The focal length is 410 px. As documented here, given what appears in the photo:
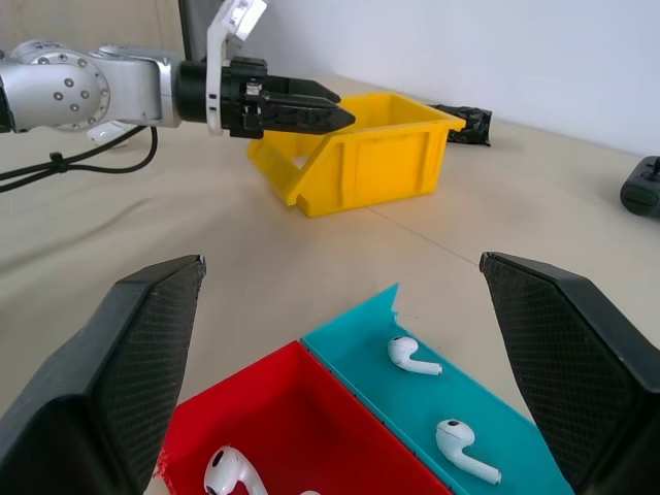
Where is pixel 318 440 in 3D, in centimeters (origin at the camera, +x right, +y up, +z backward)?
(-0.3, -10.4, -21.7)

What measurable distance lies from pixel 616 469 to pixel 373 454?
155 mm

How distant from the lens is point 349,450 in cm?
21.3

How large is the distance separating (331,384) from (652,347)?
16.8 cm

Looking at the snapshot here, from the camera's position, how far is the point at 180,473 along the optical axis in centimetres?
20.3

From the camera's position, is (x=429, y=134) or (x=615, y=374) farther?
(x=429, y=134)

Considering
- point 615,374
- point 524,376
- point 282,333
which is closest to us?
point 615,374

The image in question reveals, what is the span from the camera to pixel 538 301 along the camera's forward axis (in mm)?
76

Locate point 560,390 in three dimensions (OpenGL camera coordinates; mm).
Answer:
(41, -25, -70)

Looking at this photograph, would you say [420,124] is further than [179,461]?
Yes

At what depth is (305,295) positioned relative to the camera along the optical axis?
32.3 cm

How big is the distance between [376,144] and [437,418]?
244 millimetres

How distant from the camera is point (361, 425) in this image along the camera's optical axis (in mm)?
200

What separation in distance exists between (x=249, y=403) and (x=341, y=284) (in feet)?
0.45

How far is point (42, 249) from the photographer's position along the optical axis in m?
0.36

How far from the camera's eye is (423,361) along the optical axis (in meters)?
0.26

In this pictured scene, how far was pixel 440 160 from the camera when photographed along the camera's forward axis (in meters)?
0.43

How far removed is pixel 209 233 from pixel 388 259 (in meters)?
0.17

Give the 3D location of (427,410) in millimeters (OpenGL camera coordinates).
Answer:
(59, -93, -231)

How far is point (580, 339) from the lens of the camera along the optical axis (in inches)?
2.56

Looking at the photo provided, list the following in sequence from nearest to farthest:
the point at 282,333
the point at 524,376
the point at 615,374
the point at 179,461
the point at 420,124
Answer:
the point at 615,374 → the point at 524,376 → the point at 179,461 → the point at 282,333 → the point at 420,124

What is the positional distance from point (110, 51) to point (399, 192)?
29.0 centimetres

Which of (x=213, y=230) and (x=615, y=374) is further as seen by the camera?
(x=213, y=230)
